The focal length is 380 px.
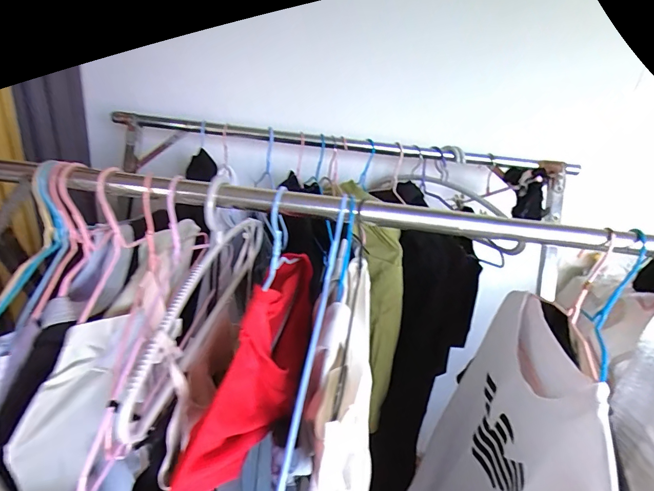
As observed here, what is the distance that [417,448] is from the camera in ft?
3.104

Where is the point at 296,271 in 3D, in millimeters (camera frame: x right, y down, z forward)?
(-49, 40, 579)

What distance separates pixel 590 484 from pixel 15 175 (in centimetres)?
65.3

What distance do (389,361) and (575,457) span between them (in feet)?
1.495

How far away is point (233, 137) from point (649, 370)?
30.40 inches

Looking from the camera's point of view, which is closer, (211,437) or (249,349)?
(211,437)

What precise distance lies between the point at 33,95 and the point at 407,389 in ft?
3.845

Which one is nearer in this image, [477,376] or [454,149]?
[477,376]

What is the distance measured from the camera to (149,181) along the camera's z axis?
1.366 feet

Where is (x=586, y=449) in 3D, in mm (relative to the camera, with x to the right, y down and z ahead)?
(238, 188, 371)

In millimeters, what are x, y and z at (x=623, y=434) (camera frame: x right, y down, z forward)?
(315, 202, 432)

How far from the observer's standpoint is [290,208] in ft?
1.356

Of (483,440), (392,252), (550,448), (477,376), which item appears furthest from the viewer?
(392,252)

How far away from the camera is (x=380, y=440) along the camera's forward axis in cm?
96.3

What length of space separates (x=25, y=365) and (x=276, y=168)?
0.635 metres

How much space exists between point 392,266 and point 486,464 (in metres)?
0.361

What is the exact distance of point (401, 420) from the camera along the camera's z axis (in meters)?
0.948

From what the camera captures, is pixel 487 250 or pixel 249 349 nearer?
pixel 249 349

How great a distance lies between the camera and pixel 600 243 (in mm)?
430

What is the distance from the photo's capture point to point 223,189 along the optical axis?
416 mm

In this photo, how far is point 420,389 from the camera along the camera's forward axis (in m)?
0.930

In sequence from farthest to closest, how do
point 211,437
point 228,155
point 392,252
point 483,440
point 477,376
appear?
point 228,155 > point 392,252 > point 477,376 > point 483,440 > point 211,437

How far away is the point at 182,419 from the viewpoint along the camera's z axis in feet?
1.310
